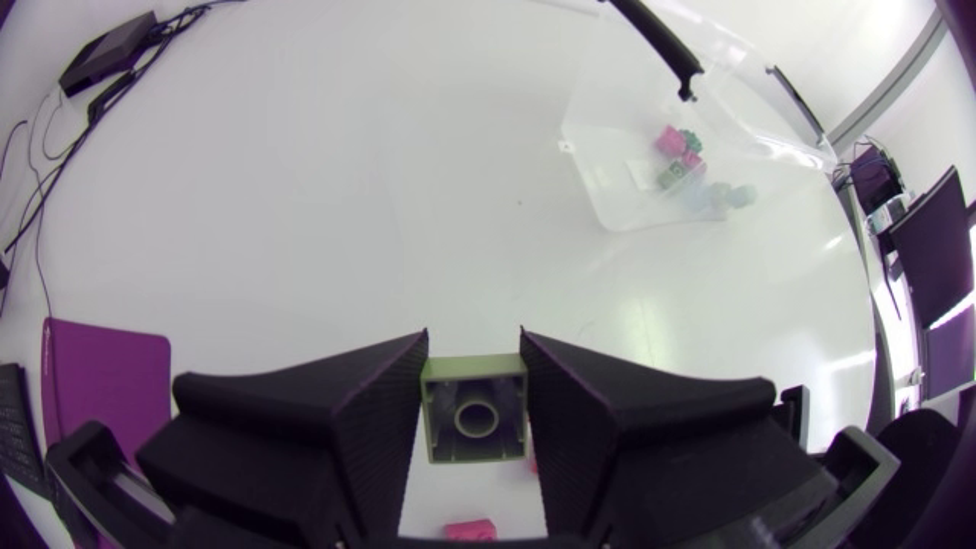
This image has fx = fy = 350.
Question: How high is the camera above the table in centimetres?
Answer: It's 24.6cm up.

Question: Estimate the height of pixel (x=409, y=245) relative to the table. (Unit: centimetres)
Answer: Its height is 0.0cm.

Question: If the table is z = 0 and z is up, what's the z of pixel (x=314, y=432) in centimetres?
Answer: Its height is 19.8cm.

